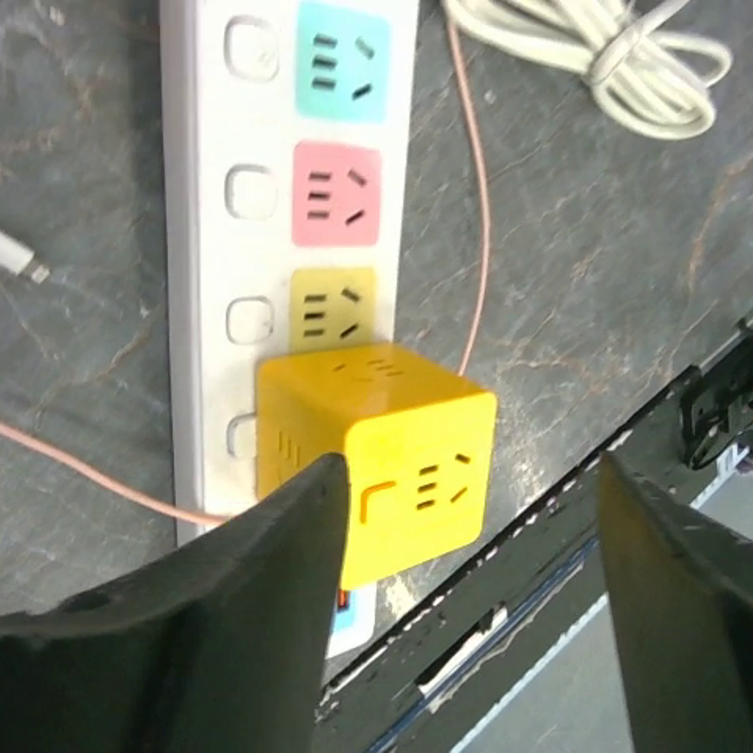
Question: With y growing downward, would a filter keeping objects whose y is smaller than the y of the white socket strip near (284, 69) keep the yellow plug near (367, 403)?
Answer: no

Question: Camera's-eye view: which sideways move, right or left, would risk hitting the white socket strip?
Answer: left

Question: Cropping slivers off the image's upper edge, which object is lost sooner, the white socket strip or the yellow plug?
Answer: the white socket strip

